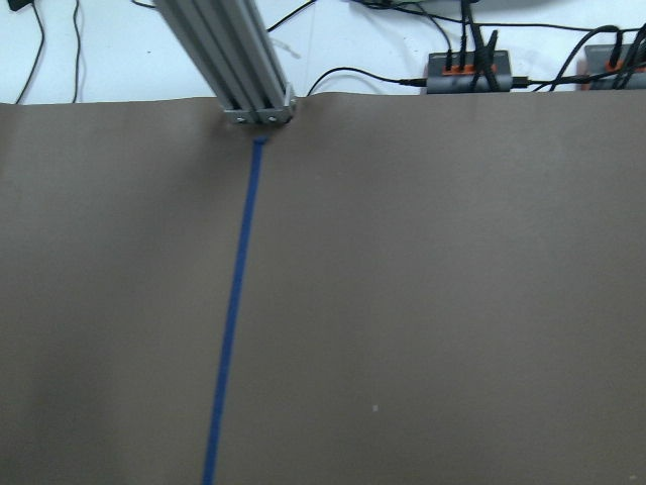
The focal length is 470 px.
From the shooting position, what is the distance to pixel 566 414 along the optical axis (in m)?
0.364

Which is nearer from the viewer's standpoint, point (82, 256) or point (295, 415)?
point (295, 415)

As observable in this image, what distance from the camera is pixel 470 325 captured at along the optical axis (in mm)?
394

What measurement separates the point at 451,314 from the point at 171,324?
260 millimetres

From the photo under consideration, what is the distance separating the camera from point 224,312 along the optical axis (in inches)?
17.22

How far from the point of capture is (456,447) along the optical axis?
372 millimetres

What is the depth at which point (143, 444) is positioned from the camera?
0.419 meters

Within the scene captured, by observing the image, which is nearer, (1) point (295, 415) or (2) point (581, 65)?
(1) point (295, 415)

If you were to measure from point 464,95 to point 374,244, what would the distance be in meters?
0.169

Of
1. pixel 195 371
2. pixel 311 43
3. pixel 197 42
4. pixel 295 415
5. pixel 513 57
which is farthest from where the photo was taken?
pixel 311 43

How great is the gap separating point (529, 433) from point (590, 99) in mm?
298

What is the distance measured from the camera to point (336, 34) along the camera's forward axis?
2.006ft

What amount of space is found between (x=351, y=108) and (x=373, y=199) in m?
0.099

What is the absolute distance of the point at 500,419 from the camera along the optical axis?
14.62 inches

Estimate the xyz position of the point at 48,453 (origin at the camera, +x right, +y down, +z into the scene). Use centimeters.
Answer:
(-25.7, 19.9, 43.4)

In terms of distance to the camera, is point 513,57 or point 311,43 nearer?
point 513,57

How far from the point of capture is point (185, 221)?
46.9cm

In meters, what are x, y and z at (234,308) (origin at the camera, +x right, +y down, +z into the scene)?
(-0.083, 0.064, 0.436)

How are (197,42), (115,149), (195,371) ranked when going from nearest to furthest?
(197,42) → (195,371) → (115,149)

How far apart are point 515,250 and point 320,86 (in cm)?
32.9

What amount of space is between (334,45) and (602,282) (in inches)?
16.71

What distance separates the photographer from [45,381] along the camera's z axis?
0.453m

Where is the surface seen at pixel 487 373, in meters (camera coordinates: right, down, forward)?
(0.135, 0.109, 0.382)
